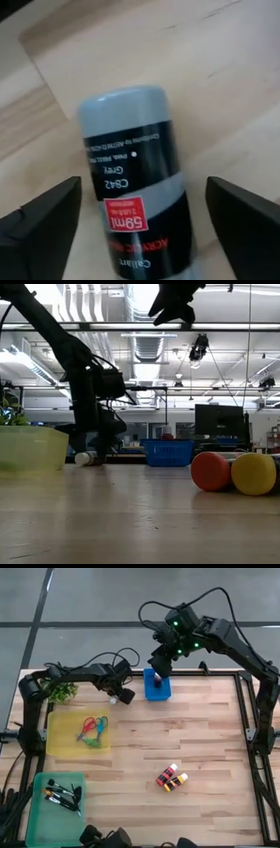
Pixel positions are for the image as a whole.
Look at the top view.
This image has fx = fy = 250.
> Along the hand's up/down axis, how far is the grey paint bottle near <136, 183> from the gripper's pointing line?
up: 1.6 centimetres
